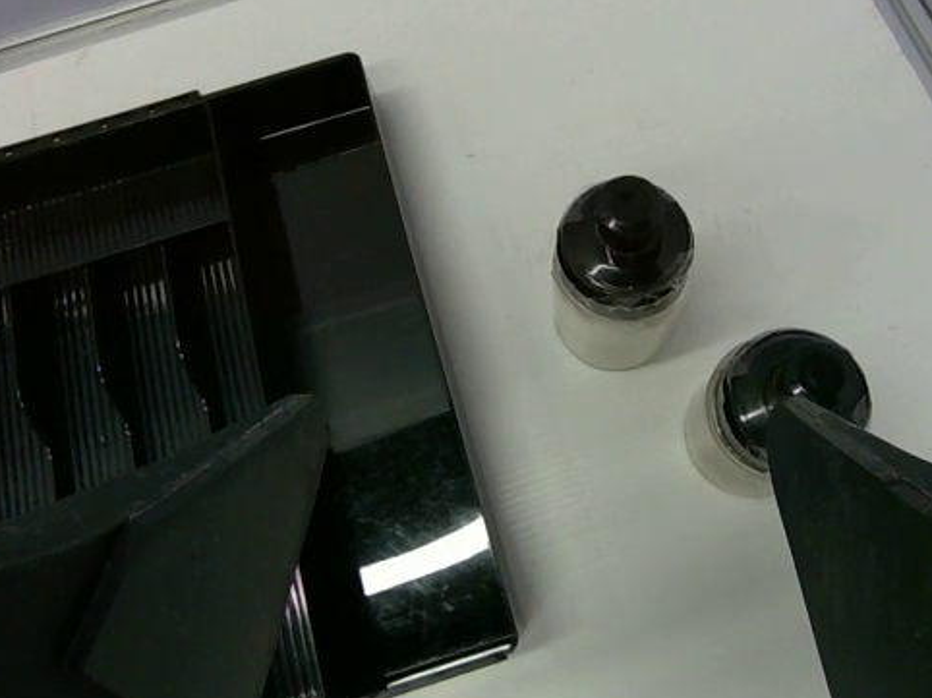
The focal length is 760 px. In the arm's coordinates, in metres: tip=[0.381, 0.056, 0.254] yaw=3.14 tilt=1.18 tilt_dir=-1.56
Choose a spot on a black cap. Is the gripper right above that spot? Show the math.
Black cap: at (621, 236)
Going straight down, the gripper lands at: (568, 505)
Gap right in the picture ~ 0.025 m
Gap up in the picture ~ 0.090 m
Picture right, in the arm's axes = (cos(yaw), sin(yaw)) = (cos(3.14), sin(3.14)) = (-1.000, 0.002)
Picture up, in the arm's axes = (-sin(yaw), cos(yaw)) = (-0.002, -1.000)
Move = gap right * picture right + gap up * picture up = 0.025 * (-1.000, 0.002) + 0.090 * (-0.002, -1.000) = (-0.025, -0.090) m
Target = tip + move = (0.381, 0.056) + (-0.025, -0.090) = (0.356, -0.034) m
Distance to move = sqrt((-0.025)**2 + (-0.090)**2) = 0.093 m
Lined up (within 0.02 m)? 0.093 >= 0.02, so no
